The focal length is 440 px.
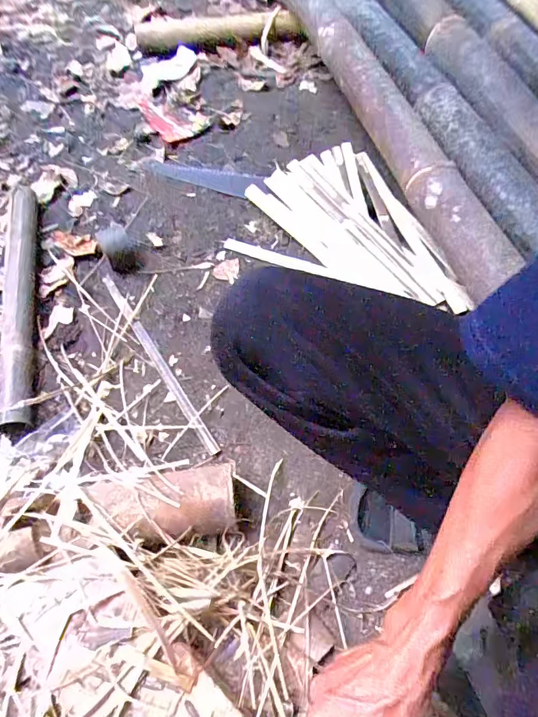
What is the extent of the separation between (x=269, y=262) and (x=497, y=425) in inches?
21.78

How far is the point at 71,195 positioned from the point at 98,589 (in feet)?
2.42

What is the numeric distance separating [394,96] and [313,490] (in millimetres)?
730

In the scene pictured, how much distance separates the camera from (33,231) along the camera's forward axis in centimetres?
81.2

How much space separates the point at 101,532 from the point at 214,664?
197 mm

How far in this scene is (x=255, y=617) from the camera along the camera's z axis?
517mm

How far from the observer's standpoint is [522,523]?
0.32m

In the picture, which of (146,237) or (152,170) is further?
(152,170)

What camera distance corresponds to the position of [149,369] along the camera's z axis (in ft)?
2.29

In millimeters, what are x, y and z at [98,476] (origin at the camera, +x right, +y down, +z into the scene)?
(-234, 162, 608)

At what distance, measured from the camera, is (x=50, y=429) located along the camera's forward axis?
0.63m

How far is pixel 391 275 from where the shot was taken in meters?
0.74

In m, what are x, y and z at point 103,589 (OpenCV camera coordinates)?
(-0.181, 0.253, 0.487)

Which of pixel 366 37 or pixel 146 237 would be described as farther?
pixel 366 37

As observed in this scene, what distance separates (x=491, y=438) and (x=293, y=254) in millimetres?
551

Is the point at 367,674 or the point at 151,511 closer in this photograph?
the point at 367,674

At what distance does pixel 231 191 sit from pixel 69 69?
622mm

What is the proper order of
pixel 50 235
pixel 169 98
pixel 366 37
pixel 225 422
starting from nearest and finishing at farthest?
pixel 225 422 < pixel 50 235 < pixel 366 37 < pixel 169 98

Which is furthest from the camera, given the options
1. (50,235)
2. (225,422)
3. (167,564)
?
(50,235)

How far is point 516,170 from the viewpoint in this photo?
72.2 centimetres

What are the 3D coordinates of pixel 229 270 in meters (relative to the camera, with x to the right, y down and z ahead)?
(-0.072, -0.159, 0.804)

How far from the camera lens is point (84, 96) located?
1.07 metres

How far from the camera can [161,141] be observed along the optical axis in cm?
96.1
